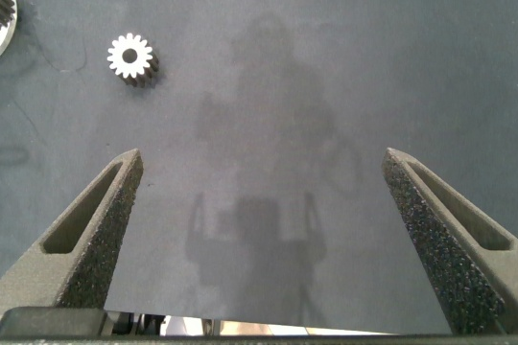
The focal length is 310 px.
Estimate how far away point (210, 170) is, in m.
0.305
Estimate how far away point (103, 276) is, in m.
0.089
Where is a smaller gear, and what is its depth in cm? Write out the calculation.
Pixel: (134, 60)
Opposite edges: (118, 75), (148, 46)
Size in the image = √((148 − 118)² + (75 − 46)²) = 42 px
Actual size ≈ 3.9 cm
Depth = focal length × actual size ÷ size in the image = 310 × 3.9 ÷ 42 = 28.8 cm
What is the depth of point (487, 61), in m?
0.306
